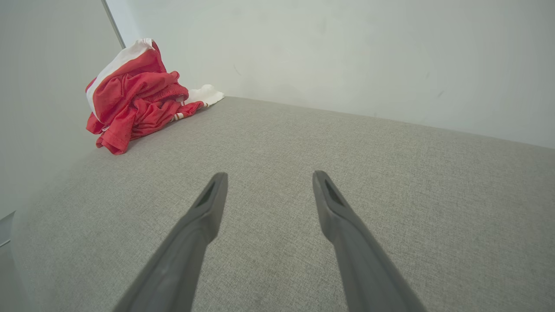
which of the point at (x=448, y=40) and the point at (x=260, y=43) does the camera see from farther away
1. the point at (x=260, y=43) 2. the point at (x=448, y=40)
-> 1. the point at (x=260, y=43)
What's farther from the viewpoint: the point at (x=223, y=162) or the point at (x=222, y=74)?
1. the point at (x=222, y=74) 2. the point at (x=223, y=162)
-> 1. the point at (x=222, y=74)
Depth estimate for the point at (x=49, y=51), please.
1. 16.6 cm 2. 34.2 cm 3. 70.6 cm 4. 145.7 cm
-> 3. 70.6 cm
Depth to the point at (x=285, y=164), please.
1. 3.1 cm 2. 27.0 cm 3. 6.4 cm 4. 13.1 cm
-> 2. 27.0 cm
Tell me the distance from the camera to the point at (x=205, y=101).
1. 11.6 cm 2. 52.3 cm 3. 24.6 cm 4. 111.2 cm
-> 2. 52.3 cm
